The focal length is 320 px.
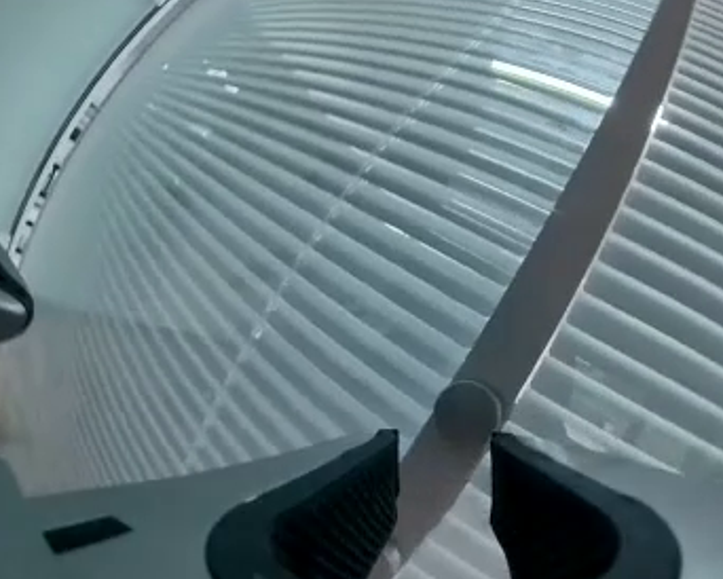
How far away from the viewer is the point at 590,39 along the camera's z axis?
0.18 metres

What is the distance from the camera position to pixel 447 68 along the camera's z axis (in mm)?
242

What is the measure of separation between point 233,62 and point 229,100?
0.330ft

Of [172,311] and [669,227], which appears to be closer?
[669,227]

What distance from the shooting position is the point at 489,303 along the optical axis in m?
0.17

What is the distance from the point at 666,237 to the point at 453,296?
5.05 inches

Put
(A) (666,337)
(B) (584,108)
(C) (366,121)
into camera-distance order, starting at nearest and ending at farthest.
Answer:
(A) (666,337) → (B) (584,108) → (C) (366,121)

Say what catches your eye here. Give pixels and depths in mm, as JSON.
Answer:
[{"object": "small round knob", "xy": [470, 408], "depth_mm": 148}, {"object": "upright post", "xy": [601, 157], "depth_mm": 147}]

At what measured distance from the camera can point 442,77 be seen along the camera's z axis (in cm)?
24.0

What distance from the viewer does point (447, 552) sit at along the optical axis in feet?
0.46

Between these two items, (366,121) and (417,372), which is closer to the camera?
(417,372)

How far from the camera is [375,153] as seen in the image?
24.3 cm

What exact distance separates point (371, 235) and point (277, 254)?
0.08 m

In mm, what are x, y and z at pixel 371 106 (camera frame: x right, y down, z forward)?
(3, -164, 265)

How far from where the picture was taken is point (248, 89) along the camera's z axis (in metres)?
0.37

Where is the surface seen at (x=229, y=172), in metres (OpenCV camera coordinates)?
(-0.145, -0.123, 0.331)

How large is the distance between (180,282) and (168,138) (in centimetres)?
26.7

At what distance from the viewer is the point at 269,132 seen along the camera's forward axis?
0.32 meters
